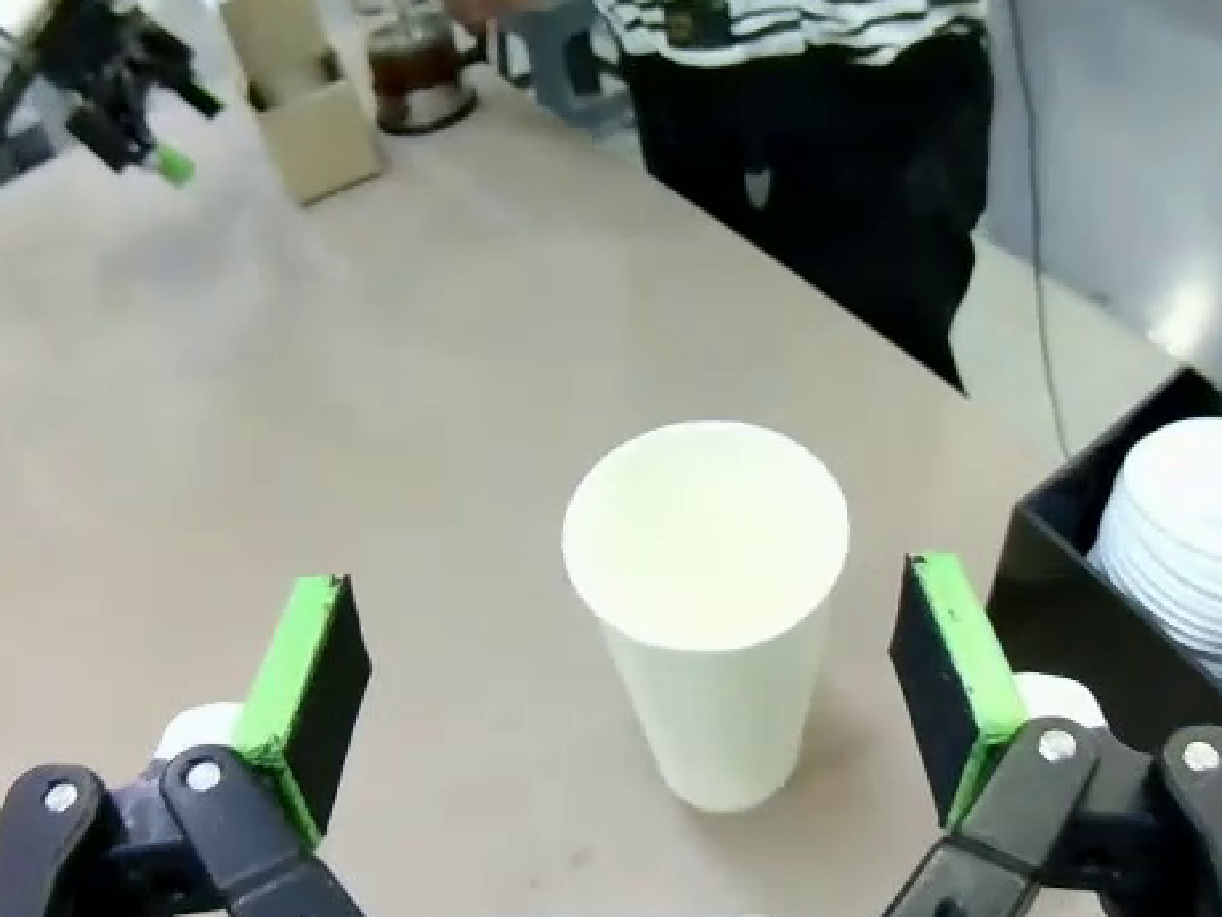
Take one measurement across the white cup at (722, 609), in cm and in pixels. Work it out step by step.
Actual size ≈ 7.7 cm
Opposite edges: (614, 660), (845, 552)
Size in the image = √((845 - 614)² + (660 - 552)²) = 255 px
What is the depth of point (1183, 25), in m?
2.63
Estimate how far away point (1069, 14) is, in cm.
276.2
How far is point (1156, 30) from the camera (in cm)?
261.9
